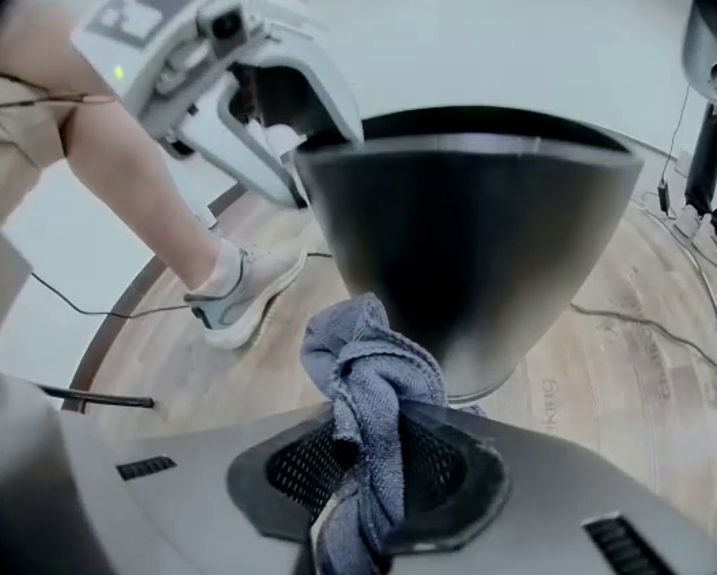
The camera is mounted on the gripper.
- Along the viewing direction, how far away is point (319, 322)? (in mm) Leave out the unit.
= 120
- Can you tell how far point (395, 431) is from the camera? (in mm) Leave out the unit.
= 81
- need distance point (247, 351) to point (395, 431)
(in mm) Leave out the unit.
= 346
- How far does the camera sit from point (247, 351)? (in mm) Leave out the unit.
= 343
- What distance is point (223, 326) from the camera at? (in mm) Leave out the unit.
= 300
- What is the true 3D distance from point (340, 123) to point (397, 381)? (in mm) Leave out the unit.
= 158
